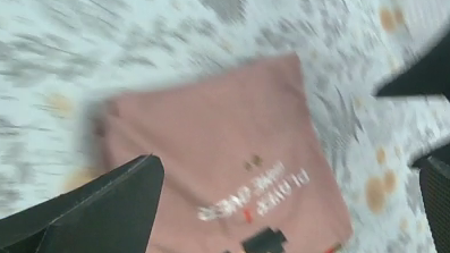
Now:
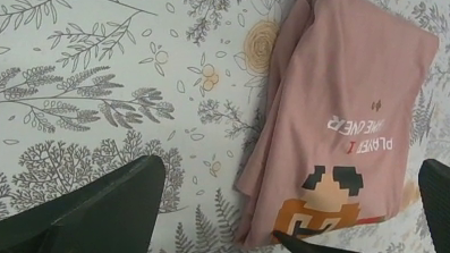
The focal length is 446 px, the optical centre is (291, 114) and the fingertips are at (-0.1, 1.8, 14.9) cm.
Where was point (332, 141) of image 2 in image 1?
[219, 226]
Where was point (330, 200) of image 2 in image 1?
out of view
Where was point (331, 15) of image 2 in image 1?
[126, 139]
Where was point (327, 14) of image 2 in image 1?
[121, 141]
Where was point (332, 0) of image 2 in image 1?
[119, 126]
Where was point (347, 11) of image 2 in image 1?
[147, 120]
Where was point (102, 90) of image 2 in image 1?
out of view
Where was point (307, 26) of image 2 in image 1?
[110, 162]
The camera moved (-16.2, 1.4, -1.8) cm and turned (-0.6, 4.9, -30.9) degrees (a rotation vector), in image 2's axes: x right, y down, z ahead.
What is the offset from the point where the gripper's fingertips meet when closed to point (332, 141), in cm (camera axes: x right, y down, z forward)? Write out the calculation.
In image 1: (219, 226)
Lens distortion: small
With the camera's turn undone = (219, 226) rotated by (0.6, -4.9, 30.9) degrees = (134, 160)
Shift in x = 134 - 332 = -198 px
Pixels from centre = 134 - 291 = -157 px
Depth = (focal length · move right - pixels from centre · move ahead) / shift = (446 · (-16.2) - (-157) · (-1.8)) / (-198) = (-7225.2 - 282.6) / (-198) = -7507.8 / (-198) = 37.9 cm
Right of the camera = (x - centre x) · depth / focal length = (332 - 291) · 37.9 / 446 = 3.5 cm
Down from the camera = (y - centre y) · depth / focal length = (141 - 114) · 37.9 / 446 = 2.3 cm
From the fingertips = (right, down, depth) - fingertips = (3.5, 2.3, 37.9) - (-0.1, 1.8, 14.9) = (3.6, 0.5, 23.0) cm
Is that point where the fingertips would close? no
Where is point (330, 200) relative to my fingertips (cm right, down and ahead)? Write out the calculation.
In image 1: out of view, so can't triangulate
Depth by eye ≈ 38.8 cm
Right of the camera = (x - centre x) · depth / focal length = (330 - 291) · 38.8 / 446 = 3.4 cm
Down from the camera = (y - centre y) · depth / focal length = (200 - 114) · 38.8 / 446 = 7.5 cm
From the fingertips = (right, down, depth) - fingertips = (3.4, 7.5, 38.8) - (-0.1, 1.8, 14.9) = (3.5, 5.7, 23.9) cm
Is that point where the fingertips would close? no
